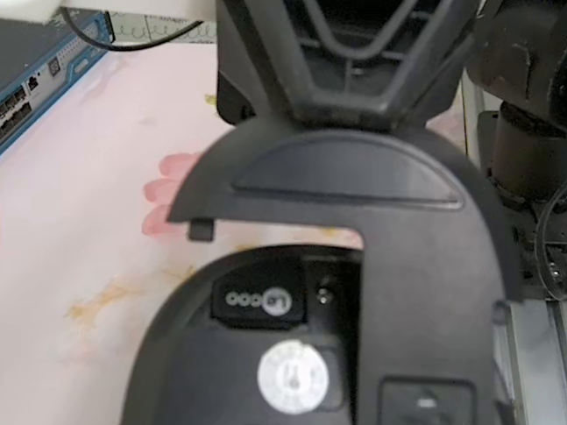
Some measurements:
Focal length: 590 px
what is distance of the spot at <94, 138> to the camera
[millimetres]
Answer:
about 553 mm
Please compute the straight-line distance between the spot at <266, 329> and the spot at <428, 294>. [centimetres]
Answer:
about 2.3 cm
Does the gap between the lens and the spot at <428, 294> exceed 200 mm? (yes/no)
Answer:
no
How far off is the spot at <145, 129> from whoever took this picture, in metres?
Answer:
about 0.556 m
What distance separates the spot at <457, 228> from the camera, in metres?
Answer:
about 0.086 m
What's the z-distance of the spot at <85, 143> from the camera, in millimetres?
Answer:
about 548 mm
